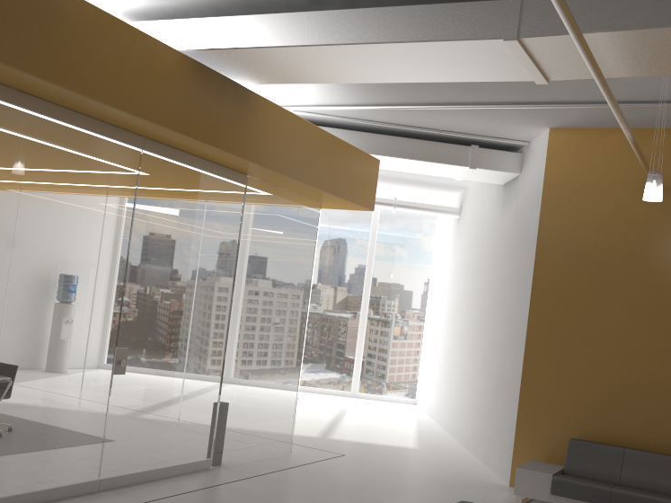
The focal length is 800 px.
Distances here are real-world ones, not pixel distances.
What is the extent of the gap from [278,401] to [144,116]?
446cm

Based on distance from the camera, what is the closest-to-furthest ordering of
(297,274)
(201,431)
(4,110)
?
(4,110), (201,431), (297,274)

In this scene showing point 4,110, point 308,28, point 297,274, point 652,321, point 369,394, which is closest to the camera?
point 4,110

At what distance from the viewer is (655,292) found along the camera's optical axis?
30.3 feet

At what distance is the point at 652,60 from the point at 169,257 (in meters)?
4.68

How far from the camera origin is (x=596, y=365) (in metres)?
9.43

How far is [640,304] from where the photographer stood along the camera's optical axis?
929 centimetres

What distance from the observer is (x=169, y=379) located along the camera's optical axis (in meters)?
8.01

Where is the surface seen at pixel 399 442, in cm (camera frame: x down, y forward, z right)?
(294, 1215, 98)

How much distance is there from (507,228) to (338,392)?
7455 mm

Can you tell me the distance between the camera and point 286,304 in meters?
9.89

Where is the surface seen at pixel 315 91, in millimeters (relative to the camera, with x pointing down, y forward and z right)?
(-1933, 9713, -237)

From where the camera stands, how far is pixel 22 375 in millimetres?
6402

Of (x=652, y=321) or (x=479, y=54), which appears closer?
(x=479, y=54)

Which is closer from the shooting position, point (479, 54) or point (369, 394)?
point (479, 54)

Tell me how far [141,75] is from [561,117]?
5.14m

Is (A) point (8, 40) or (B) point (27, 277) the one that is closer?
(A) point (8, 40)

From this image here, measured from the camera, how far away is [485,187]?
13417 mm

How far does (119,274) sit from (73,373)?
3.24 ft

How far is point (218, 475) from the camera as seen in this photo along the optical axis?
8.45m

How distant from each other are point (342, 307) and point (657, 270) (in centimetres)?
939

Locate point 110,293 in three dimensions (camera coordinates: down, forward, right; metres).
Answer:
(0.38, 7.21, -2.03)

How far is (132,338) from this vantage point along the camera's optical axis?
24.6 feet
